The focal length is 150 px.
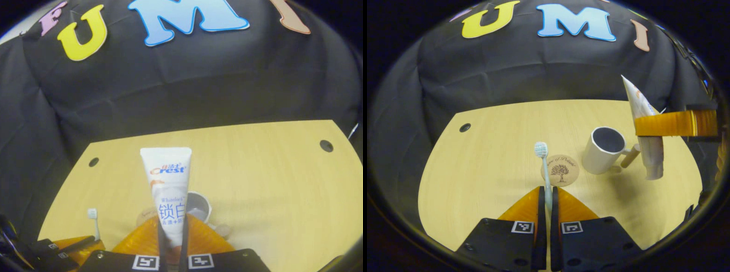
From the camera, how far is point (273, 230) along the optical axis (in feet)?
0.684

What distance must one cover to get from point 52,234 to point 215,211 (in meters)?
0.597

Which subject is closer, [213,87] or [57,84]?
[213,87]

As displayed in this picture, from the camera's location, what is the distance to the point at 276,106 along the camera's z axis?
47.2 centimetres

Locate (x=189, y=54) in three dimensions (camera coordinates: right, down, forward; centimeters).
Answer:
(3.3, -31.6, 45.0)

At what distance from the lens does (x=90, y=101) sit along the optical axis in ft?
2.223

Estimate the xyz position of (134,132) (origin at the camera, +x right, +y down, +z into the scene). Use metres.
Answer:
(-0.235, -0.028, 0.747)

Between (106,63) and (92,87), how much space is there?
17.2cm

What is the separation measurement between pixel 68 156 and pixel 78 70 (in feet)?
1.886

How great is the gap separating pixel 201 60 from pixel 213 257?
1.771ft

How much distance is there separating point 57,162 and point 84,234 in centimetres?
68.8

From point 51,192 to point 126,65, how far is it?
102.7 centimetres

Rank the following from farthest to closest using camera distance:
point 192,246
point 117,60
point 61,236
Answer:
point 117,60 > point 61,236 > point 192,246

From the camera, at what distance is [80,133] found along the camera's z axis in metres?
0.752

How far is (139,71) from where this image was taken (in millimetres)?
535

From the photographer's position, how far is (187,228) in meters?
0.097

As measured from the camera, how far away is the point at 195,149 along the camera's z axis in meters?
0.477

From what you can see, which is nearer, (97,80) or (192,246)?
(192,246)

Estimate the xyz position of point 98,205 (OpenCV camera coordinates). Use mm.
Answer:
(-236, 216, 345)

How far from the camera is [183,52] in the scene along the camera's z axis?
0.451m

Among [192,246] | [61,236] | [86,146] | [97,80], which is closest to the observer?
[192,246]

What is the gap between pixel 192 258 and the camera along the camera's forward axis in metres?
0.054

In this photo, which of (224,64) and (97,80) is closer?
(224,64)
